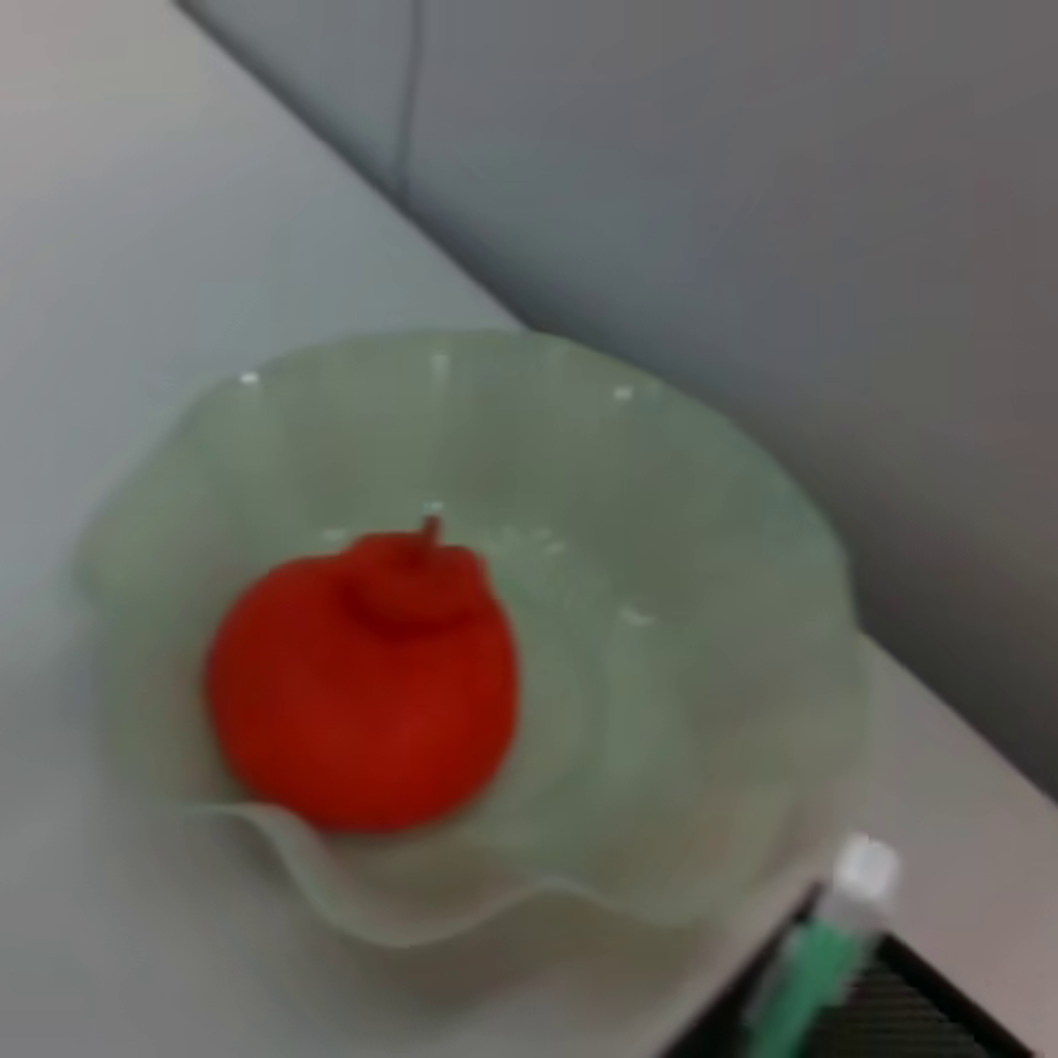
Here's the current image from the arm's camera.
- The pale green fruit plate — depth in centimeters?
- It's roughly 42.9 cm from the lens.
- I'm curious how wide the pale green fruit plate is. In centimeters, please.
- That'd be about 20.7 cm.
